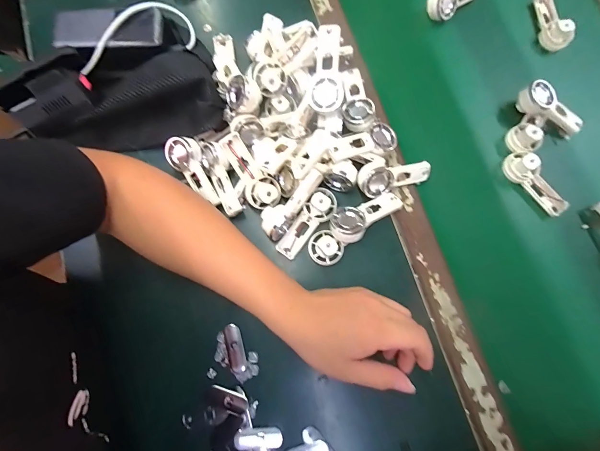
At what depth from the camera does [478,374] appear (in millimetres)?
330

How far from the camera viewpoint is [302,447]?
316mm

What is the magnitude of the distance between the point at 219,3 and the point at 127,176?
0.311 m

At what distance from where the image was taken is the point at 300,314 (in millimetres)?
286

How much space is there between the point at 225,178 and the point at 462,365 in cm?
35.0

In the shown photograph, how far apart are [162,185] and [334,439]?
32.9 centimetres

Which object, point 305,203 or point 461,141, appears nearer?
point 305,203

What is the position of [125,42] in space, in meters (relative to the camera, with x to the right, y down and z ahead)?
(-0.214, -0.224, 0.357)

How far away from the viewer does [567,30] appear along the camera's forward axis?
15.99 inches

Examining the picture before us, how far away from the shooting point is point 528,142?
38.0 centimetres

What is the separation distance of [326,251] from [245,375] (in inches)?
6.58

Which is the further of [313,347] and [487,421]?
[487,421]

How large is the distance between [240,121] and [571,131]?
17.23 inches

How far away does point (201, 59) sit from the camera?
1.267ft

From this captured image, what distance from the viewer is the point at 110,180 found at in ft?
0.940

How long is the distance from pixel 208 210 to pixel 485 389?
0.368 meters

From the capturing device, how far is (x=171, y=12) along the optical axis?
368 mm

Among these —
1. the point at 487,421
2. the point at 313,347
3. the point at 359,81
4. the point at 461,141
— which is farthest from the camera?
the point at 461,141

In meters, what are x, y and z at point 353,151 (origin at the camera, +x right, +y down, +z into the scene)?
(0.063, -0.087, 0.344)

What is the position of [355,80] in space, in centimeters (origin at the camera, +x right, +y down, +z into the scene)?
(7.4, -19.3, 38.9)

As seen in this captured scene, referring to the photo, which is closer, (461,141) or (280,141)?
(280,141)

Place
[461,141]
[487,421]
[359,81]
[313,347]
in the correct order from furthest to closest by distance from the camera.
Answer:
[461,141] > [359,81] > [487,421] > [313,347]

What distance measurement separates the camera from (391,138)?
364 millimetres
